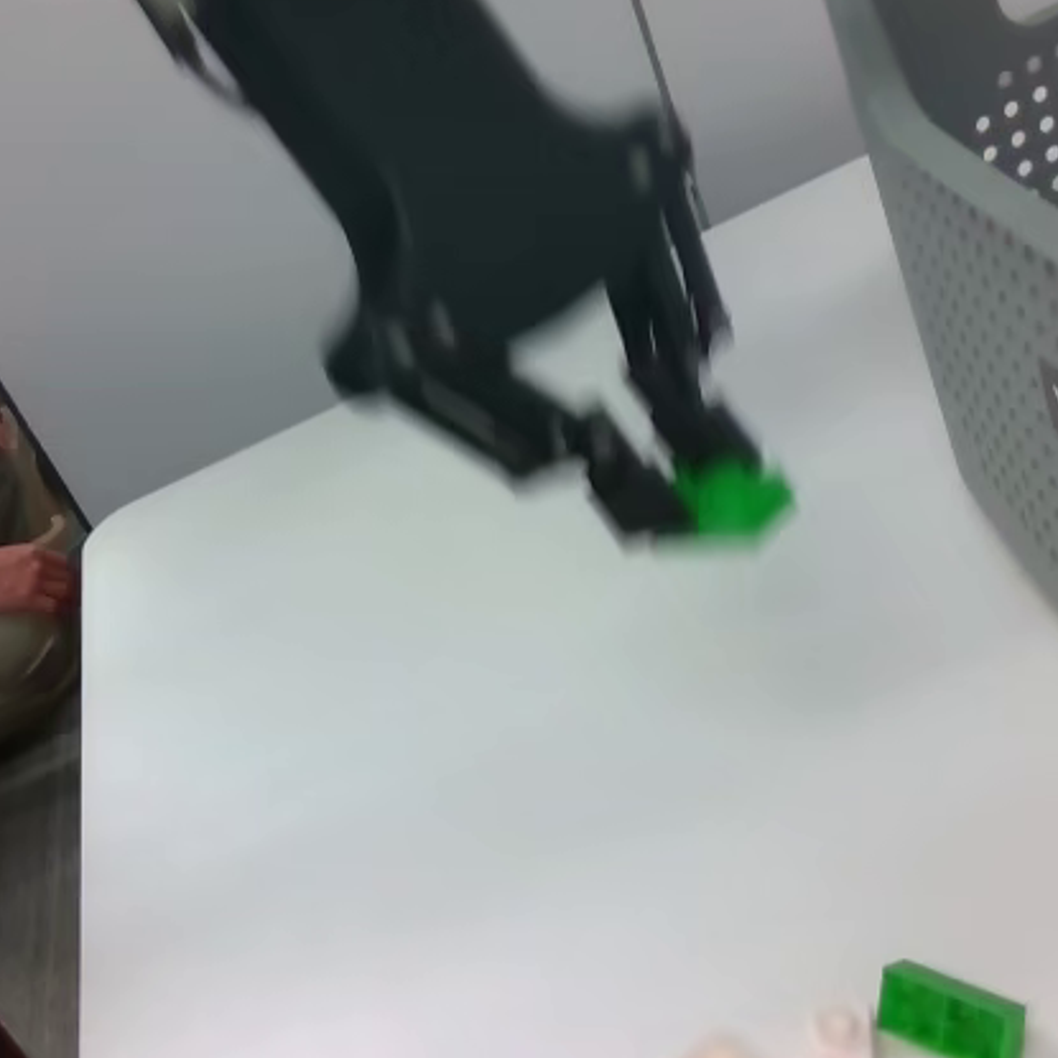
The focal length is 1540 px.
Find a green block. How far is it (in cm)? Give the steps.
Pixel: (936, 1013)
Edges: (938, 1053), (965, 984)
Apparent size = sqrt((965 - 938)**2 + (1053 - 984)**2) = 74 px
True size ~ 1.7 cm
Depth = focal length * true size / apparent size = 1540 * 1.7 / 74 = 35.4 cm
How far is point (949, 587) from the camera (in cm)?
48.1
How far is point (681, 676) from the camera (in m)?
0.50
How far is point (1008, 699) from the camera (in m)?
0.44
